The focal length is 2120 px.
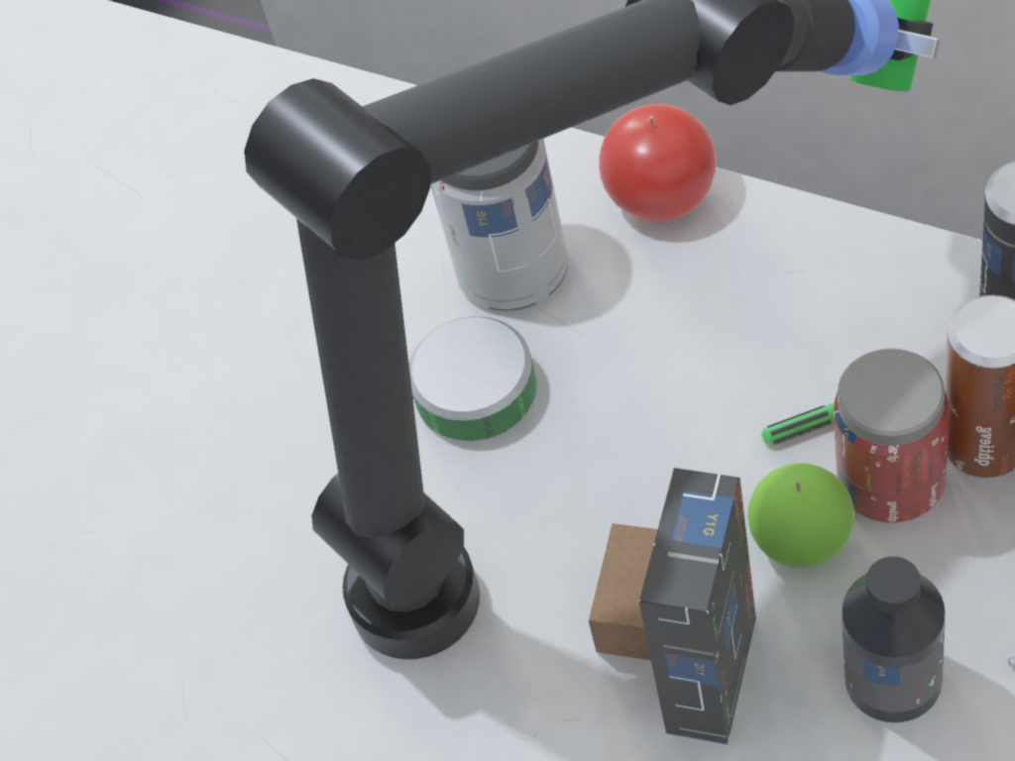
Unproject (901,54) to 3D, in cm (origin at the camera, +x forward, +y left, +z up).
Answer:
(129.8, -24.2, 20.0)

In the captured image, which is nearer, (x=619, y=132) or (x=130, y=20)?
(x=619, y=132)

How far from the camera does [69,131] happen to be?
65.11 inches

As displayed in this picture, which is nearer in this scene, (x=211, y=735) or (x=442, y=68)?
(x=211, y=735)

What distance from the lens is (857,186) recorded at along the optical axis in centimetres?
206.4

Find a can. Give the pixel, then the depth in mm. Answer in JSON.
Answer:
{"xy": [981, 386], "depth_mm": 1269}

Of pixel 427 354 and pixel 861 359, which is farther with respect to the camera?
pixel 427 354

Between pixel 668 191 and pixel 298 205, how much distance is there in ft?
1.567

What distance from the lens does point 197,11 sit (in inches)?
102.13

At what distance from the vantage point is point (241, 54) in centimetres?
167.3

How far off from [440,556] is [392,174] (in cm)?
32.4

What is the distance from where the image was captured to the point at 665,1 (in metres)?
1.147

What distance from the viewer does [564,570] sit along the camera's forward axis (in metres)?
1.366

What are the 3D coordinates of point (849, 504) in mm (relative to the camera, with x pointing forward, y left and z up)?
(1313, -213, -77)

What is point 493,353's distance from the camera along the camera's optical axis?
1428mm

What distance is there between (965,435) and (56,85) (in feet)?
2.587

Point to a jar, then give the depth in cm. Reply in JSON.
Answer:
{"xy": [505, 229], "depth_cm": 140.9}

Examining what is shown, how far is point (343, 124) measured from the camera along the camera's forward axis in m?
1.032

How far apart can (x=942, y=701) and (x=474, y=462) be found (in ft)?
1.145
